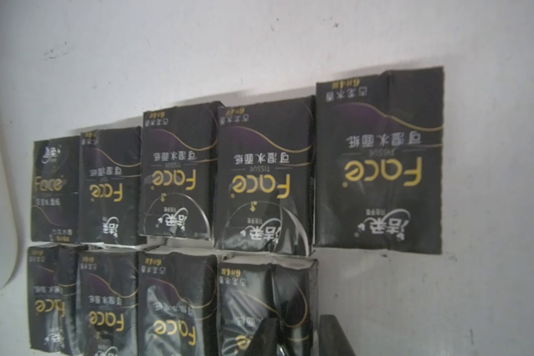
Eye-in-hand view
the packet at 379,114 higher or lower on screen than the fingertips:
Higher.
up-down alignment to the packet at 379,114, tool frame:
Up: 3.1 in.
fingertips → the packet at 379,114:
3.4 in.
